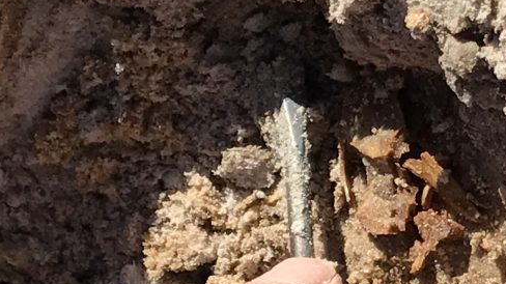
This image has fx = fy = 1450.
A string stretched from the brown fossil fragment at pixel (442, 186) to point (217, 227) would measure 4.6 cm.
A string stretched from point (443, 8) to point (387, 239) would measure 5.4 cm.
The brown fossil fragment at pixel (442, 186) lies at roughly 26.8 cm from the camera.
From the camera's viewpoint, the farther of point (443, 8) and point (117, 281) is point (117, 281).
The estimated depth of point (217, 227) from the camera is 28.1 cm.
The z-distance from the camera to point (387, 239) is 27.6 cm.
